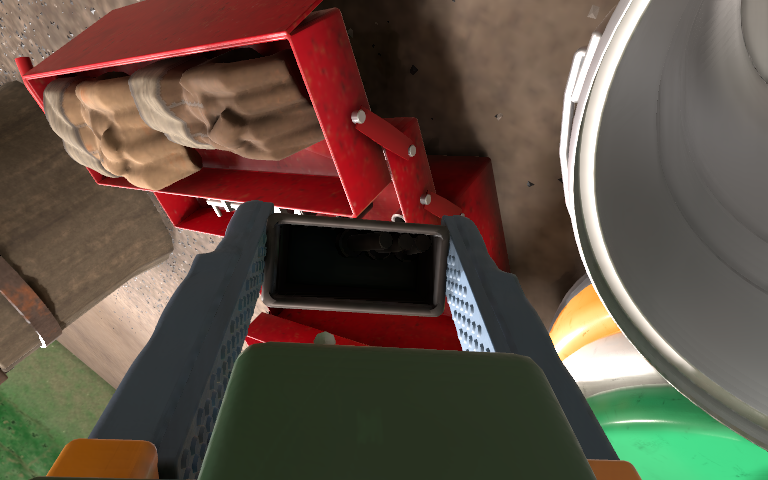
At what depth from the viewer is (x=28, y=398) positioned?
290.7 cm

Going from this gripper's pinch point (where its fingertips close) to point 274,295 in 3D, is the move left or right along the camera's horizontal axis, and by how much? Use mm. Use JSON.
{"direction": "left", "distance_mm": 24}

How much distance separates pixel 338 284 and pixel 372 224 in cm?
4.6

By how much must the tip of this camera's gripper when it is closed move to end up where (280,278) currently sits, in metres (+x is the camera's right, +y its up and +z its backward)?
(-0.026, -0.016, 0.001)

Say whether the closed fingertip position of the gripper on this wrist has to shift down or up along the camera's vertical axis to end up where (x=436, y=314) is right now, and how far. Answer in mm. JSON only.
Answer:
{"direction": "down", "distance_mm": 26}

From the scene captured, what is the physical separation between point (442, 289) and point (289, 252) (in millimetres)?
64

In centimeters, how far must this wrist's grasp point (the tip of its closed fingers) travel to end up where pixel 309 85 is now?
16.7

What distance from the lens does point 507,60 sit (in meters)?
0.45

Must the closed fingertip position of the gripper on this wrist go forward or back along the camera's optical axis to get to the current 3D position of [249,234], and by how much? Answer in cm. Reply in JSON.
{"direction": "back", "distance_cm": 2.9}

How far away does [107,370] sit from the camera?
2775mm

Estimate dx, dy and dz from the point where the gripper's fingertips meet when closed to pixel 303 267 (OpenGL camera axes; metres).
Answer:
(-0.021, -0.013, -0.017)

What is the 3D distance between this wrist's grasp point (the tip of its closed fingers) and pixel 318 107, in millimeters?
167

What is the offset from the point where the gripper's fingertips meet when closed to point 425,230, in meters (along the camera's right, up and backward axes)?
(0.021, 0.000, 0.018)

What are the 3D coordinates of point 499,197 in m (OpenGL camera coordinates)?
(0.127, 0.047, -0.549)

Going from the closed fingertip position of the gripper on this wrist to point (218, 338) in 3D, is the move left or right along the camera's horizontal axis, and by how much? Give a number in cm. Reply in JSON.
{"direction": "left", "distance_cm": 2.4}

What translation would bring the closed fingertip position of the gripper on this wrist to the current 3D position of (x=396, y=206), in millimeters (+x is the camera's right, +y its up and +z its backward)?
(21, 29, -308)

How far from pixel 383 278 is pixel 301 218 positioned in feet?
0.17

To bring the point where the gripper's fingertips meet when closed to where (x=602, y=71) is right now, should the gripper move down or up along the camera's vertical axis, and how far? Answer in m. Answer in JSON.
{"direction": "up", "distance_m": 0.055}

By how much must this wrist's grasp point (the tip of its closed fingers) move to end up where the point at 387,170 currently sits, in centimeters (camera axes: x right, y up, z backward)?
(1.2, 5.0, -21.0)

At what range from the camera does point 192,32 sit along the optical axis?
1.189ft
